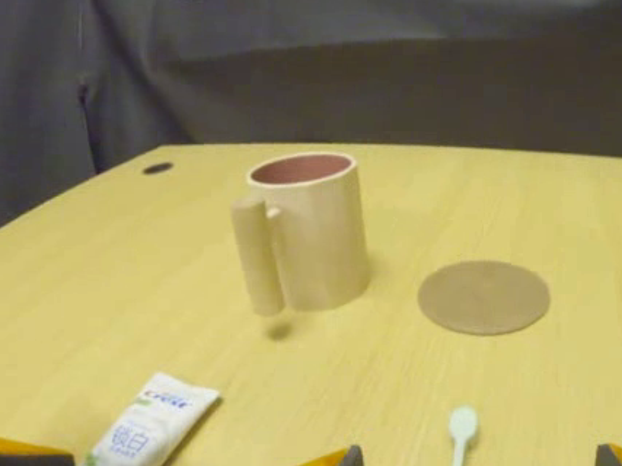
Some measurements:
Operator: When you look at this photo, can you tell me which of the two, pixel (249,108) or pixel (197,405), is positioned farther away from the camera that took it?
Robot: pixel (249,108)
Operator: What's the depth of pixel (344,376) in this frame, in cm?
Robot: 25
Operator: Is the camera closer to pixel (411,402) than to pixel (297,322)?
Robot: Yes.
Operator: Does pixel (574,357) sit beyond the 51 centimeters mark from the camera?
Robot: No.
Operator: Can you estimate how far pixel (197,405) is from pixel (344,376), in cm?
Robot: 9
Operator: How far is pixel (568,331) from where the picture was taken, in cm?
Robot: 24
